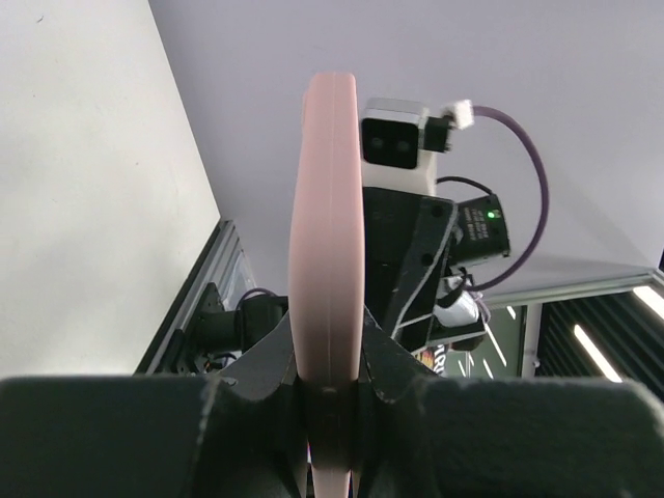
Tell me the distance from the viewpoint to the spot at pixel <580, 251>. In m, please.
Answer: 0.892
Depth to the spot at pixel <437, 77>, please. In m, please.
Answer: 0.710
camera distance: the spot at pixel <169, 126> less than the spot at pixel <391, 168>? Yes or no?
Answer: no
